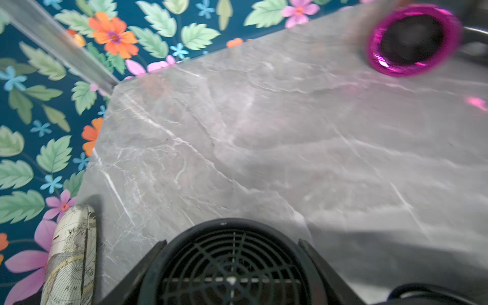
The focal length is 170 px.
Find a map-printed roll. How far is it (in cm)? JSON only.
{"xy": [71, 253], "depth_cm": 21.9}
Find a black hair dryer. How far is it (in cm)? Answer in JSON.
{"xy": [232, 269], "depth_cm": 7.1}
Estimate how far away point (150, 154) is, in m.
0.297
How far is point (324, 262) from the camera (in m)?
0.069
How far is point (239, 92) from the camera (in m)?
0.292
